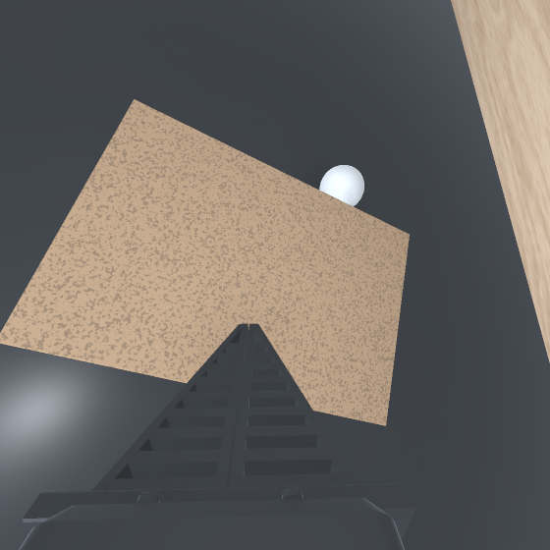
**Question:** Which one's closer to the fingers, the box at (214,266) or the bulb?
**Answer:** box

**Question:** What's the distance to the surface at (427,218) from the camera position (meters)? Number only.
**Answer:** 0.346

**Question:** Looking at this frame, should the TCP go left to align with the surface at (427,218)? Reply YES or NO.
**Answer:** NO

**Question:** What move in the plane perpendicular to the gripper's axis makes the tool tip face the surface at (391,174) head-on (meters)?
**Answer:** right 0.182 / up 0.079

